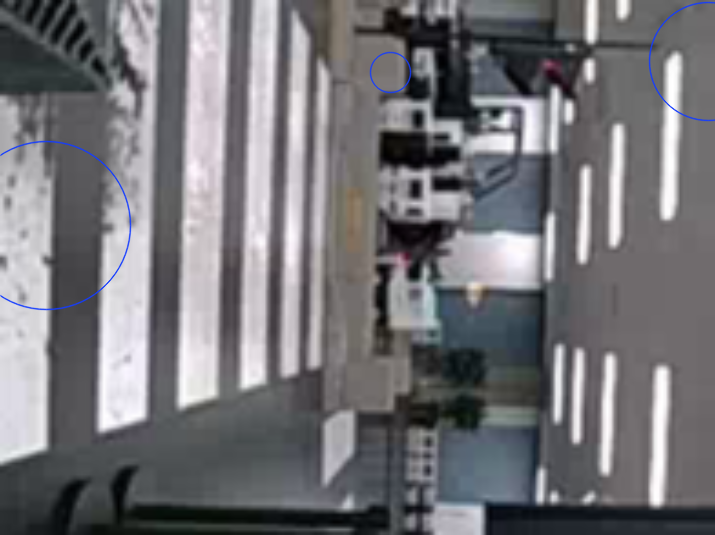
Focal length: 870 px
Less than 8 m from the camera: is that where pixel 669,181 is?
yes

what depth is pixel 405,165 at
about 9.68 m

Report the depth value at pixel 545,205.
about 12.65 m

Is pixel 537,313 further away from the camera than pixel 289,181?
yes

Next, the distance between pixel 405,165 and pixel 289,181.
about 4.48 m

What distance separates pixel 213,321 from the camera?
about 3.84 m

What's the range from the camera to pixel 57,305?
about 2.43 m

